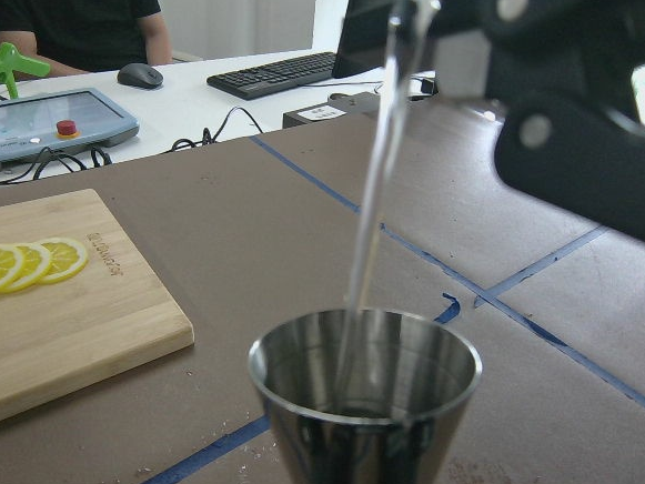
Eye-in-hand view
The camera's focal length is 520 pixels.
The spot at (222, 76) is how far from the camera (millimeters)? About 1196 mm.
The jigger @ (365, 403) is how far from the camera (millimeters)? About 178 mm.
The spot at (563, 461) is how far from the camera (millimeters)? About 323 mm.
